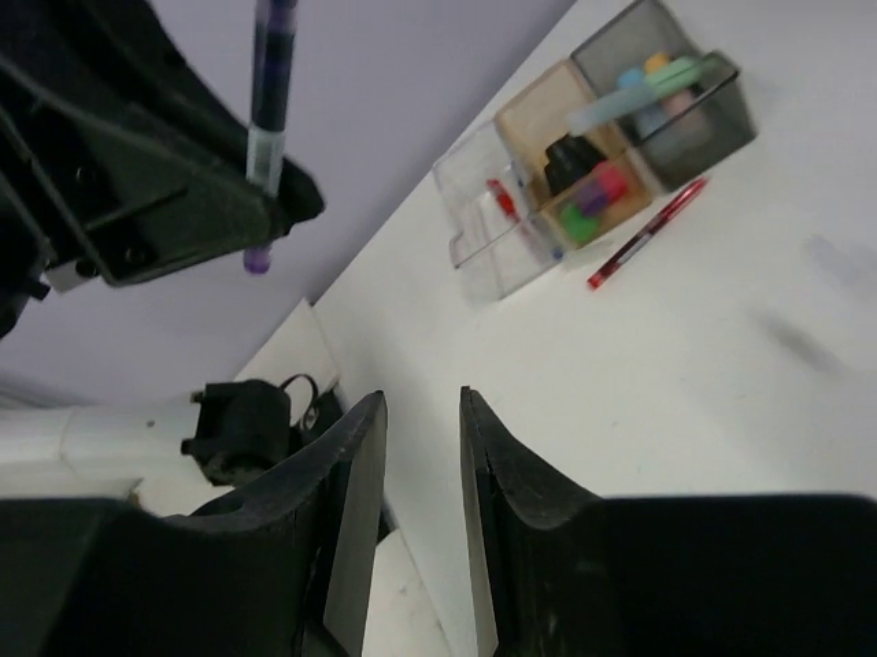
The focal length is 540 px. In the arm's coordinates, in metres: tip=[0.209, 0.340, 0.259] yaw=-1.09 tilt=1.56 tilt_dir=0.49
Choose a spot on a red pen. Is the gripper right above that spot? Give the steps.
Red pen: at (695, 188)
Where the gripper would land: (708, 581)
Offset right in the picture ≈ 0.079 m (measured in the arm's xy plane; from this camera angle, the point appears left of the landing spot)
Offset up in the picture ≈ 0.261 m
Picture right, in the arm's axes = (cos(yaw), sin(yaw)) = (cos(-1.09), sin(-1.09)) = (0.462, -0.887)
Picture up, in the arm's axes = (-sin(yaw), cos(yaw)) = (0.887, 0.462)
Move = offset right * picture right + offset up * picture up = 0.079 * (0.462, -0.887) + 0.261 * (0.887, 0.462) = (0.268, 0.051) m
Goal = tip + move = (0.209, 0.340) + (0.268, 0.051) = (0.477, 0.391) m
Length of the move = sqrt(0.268^2 + 0.051^2) = 0.273 m
Lined up (within 0.02 m)? 0.273 >= 0.02, so no
